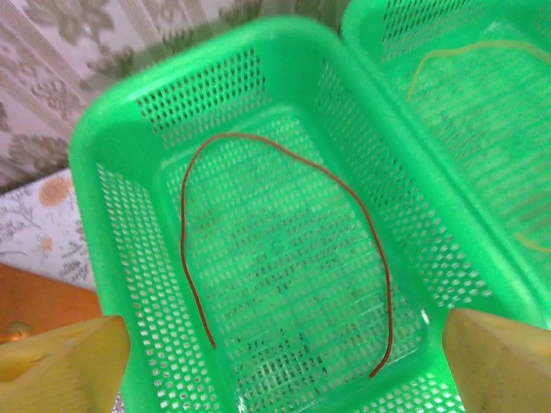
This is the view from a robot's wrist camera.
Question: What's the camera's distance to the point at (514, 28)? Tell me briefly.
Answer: 38.8 cm, roughly.

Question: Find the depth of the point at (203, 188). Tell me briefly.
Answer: I'd say 37.2 cm.

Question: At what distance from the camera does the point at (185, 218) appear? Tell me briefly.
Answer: Its depth is about 36.1 cm.

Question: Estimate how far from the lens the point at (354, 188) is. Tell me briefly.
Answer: 34.4 cm from the camera.

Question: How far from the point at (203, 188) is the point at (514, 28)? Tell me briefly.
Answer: roughly 40.5 cm

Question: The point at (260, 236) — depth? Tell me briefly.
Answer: It's roughly 34.4 cm from the lens.

